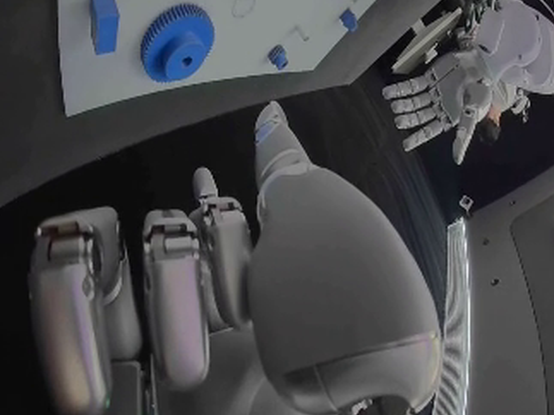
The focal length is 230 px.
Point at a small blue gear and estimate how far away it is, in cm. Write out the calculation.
Location: (180, 38)
Edges: (153, 79), (199, 9)
Size in the image = √((199 − 153)² + (79 − 9)²) = 84 px
Actual size ≈ 5.9 cm
Depth = focal length × actual size ÷ size in the image = 230 × 5.9 ÷ 84 = 16.2 cm
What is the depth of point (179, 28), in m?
0.147
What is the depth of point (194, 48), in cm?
16.3
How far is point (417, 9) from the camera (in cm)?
46.1
